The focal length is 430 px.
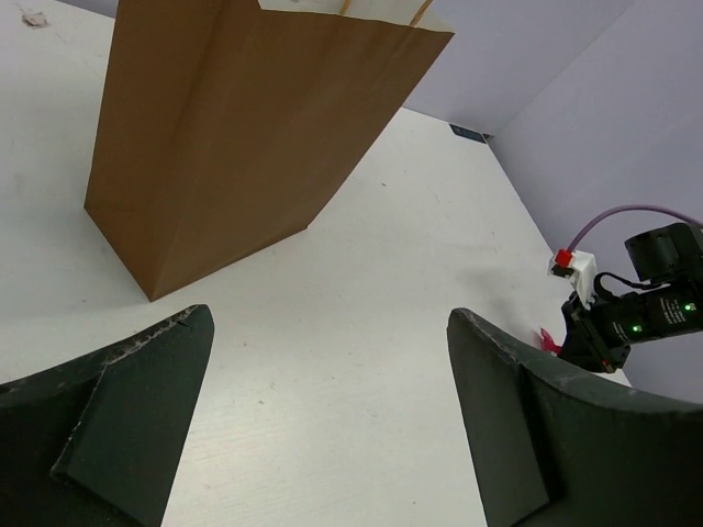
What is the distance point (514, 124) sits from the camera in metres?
0.969

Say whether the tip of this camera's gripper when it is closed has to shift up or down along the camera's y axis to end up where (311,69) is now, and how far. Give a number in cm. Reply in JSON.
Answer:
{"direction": "up", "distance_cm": 13.9}

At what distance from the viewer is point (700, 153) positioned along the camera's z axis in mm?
703

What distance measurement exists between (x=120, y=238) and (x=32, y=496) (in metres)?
0.337

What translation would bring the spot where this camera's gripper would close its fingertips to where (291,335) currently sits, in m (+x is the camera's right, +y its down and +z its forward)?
(-0.047, 0.052, 0.286)

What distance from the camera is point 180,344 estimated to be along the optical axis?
124 millimetres

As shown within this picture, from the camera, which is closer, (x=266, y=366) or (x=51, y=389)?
(x=51, y=389)

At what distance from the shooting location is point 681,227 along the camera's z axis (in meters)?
0.475

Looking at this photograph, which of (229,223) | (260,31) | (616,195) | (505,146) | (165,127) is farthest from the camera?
(505,146)

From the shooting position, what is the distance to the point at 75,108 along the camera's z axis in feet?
1.460

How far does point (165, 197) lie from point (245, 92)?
0.350ft

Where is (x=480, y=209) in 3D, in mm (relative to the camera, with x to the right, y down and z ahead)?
(250, -106, 783)

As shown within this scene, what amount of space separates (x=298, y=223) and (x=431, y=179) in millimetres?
340

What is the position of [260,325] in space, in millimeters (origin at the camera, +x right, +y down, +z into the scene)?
(-81, 57, 423)

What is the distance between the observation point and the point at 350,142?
1.307ft

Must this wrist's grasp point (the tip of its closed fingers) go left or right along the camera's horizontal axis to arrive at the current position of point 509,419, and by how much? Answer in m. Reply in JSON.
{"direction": "right", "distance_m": 0.042}

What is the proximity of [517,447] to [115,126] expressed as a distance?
33.1 centimetres

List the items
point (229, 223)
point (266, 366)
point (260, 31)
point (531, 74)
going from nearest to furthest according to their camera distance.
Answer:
point (260, 31)
point (229, 223)
point (266, 366)
point (531, 74)

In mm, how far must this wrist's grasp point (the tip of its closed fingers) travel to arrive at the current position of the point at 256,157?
195

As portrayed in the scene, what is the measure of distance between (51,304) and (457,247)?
0.536 m

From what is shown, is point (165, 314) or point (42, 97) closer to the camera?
point (165, 314)

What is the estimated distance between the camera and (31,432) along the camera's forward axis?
0.218 ft

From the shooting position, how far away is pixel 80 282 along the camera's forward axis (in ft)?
1.170

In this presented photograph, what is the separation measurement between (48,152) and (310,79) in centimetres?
28.9

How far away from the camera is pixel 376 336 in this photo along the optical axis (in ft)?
1.618

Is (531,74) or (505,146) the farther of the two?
(505,146)

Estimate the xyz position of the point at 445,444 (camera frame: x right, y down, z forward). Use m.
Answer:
(0.110, 0.190, 0.463)
